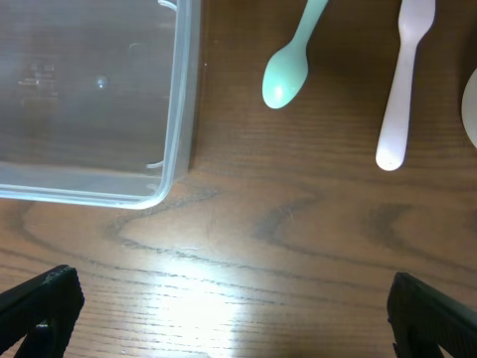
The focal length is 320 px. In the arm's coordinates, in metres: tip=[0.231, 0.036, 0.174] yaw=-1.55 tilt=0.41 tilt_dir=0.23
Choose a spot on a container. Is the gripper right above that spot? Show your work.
Container: at (55, 90)
Going straight down, the gripper lands at: (249, 211)
Gap right in the image ≈ -0.177 m
Gap up in the image ≈ 0.108 m
Image right, in the arm's axes = (cos(yaw), sin(yaw)) = (cos(-1.55), sin(-1.55)) = (0.021, -1.000)
Image up, in the arm's axes = (-sin(yaw), cos(yaw)) = (1.000, 0.021)
Move = gap right × image right + gap up × image up = -0.177 × (0.021, -1.000) + 0.108 × (1.000, 0.021) = (0.104, 0.179) m
Target = tip + move = (0.231, 0.036) + (0.104, 0.179) = (0.335, 0.215) m
Distance to move = √(0.104² + 0.179²) = 0.207 m
Lined up (within 0.02 m)? 0.207 ≥ 0.02, so no
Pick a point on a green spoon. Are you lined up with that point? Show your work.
Green spoon: at (286, 69)
Going straight down, the gripper lands at: (249, 211)
Gap right in the image ≈ 0.029 m
Gap up in the image ≈ 0.117 m
Image right, in the arm's axes = (cos(yaw), sin(yaw)) = (cos(-1.55), sin(-1.55)) = (0.021, -1.000)
Image up, in the arm's axes = (-sin(yaw), cos(yaw)) = (1.000, 0.021)
Move = gap right × image right + gap up × image up = 0.029 × (0.021, -1.000) + 0.117 × (1.000, 0.021) = (0.118, -0.027) m
Target = tip + move = (0.231, 0.036) + (0.118, -0.027) = (0.349, 0.009) m
Distance to move = √(0.118² + (-0.027)²) = 0.121 m
Lined up (within 0.02 m)? 0.121 ≥ 0.02, so no
